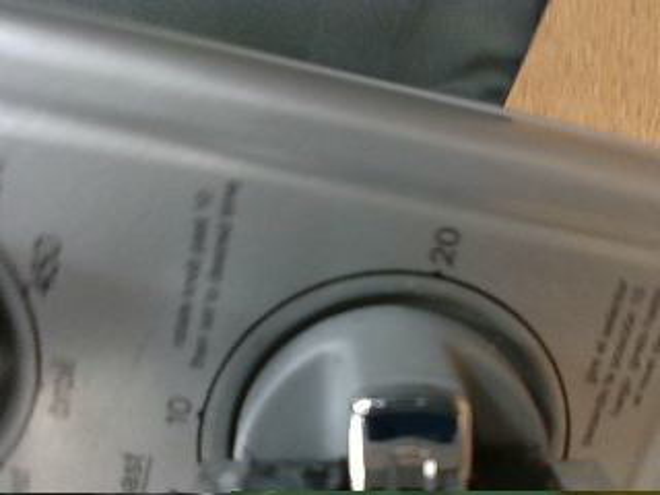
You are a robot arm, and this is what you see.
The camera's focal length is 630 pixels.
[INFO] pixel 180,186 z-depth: 6cm
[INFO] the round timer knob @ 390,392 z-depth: 6cm
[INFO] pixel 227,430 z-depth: 7cm
